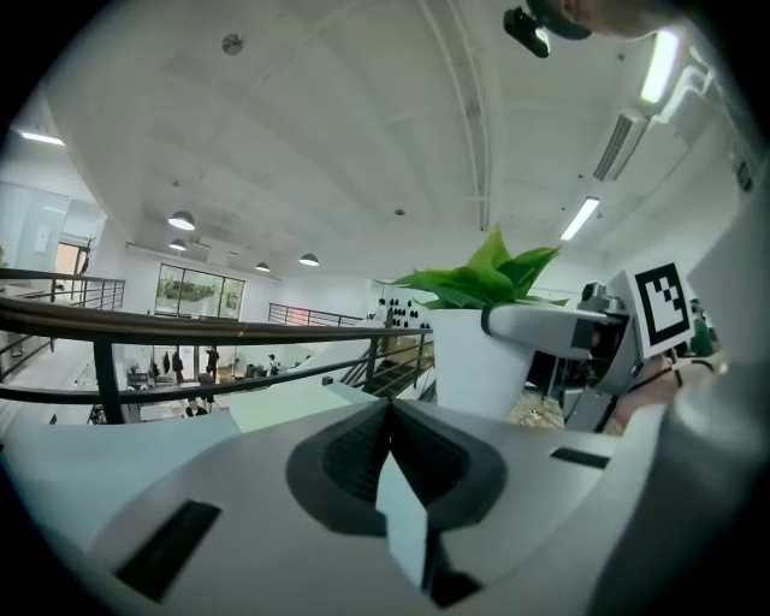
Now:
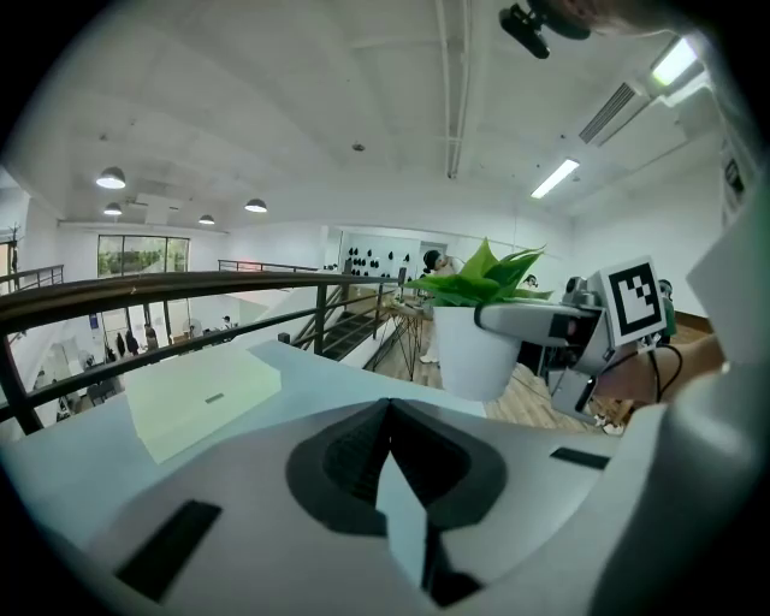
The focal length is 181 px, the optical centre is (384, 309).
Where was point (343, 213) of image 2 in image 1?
[386, 268]
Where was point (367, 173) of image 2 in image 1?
[406, 232]
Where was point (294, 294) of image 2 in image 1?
[341, 343]
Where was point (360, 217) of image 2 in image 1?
[401, 271]
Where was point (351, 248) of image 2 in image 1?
[392, 299]
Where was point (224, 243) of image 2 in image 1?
[276, 289]
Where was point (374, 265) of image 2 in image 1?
[414, 315]
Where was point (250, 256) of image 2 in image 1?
[299, 303]
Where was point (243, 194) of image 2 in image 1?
[297, 248]
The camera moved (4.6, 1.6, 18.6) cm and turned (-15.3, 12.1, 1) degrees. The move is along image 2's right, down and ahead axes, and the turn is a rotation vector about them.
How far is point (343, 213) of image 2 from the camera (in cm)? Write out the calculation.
In image 1: (386, 268)
Lens distortion: too large to triangulate
Depth: about 393.7 cm
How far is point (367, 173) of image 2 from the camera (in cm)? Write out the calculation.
In image 1: (406, 232)
Lens distortion: too large to triangulate
Depth: about 358.3 cm
